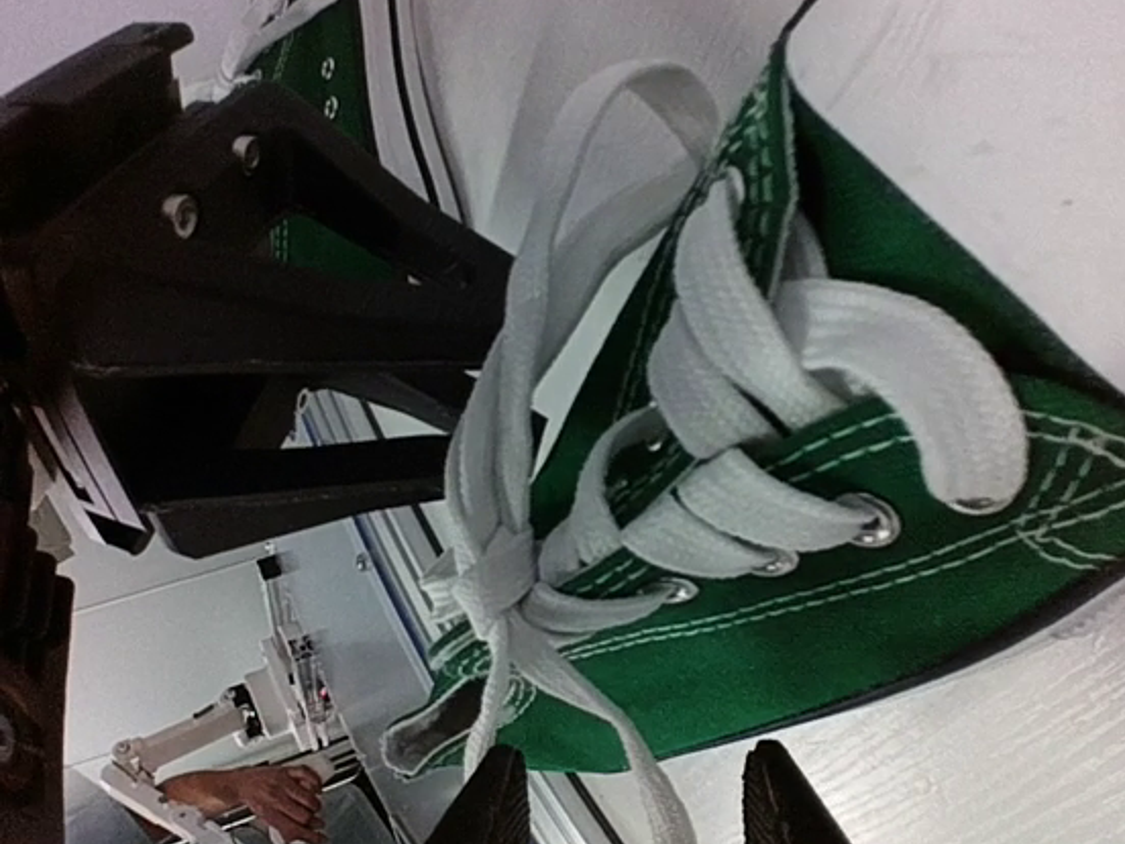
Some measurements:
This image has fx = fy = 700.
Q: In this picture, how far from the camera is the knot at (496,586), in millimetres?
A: 103 millimetres
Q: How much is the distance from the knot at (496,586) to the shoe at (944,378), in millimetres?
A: 71 millimetres
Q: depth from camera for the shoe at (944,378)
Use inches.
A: 2.5 inches
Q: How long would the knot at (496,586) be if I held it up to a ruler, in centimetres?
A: 1.6 centimetres
